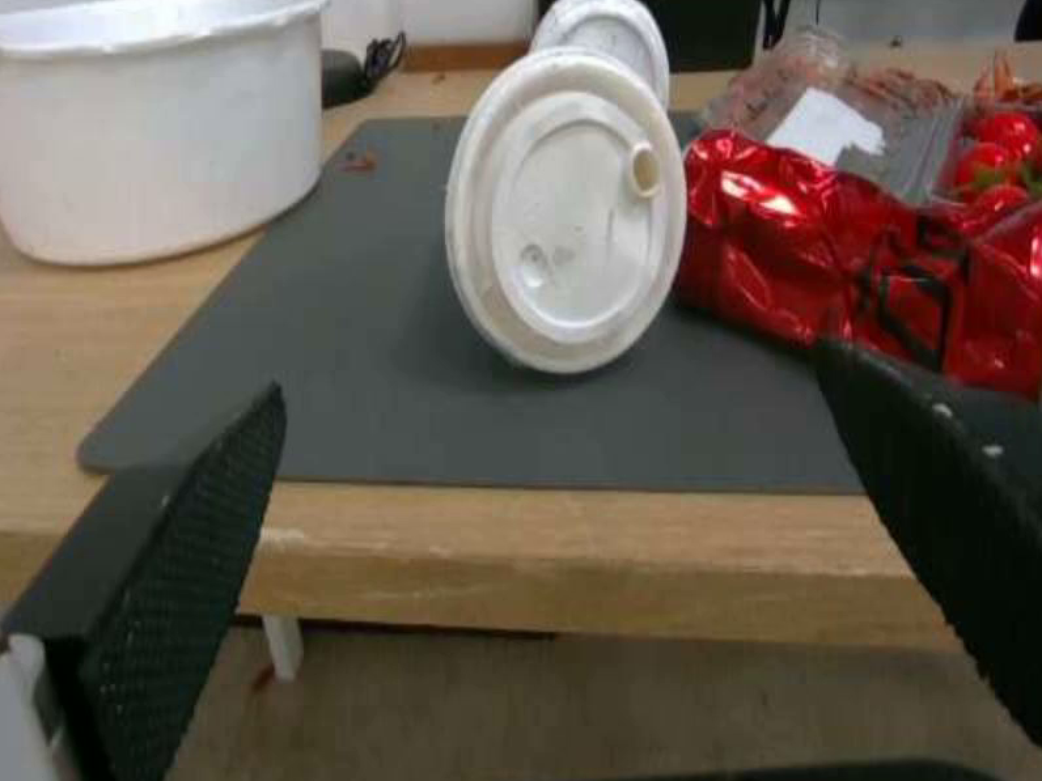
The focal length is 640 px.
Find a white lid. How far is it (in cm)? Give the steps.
Pixel: (564, 204)
Endpoints: (445, 210), (685, 210)
Size in pixels = 685 - 445 = 240 px
Actual size ≈ 8.7 cm
Depth = focal length × actual size / size in pixels = 640 × 8.7 / 240 = 23.2 cm
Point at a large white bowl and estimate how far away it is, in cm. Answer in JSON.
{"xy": [136, 130], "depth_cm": 31.9}
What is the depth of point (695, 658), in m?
1.084
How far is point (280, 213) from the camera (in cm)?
40.0
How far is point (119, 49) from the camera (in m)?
0.295
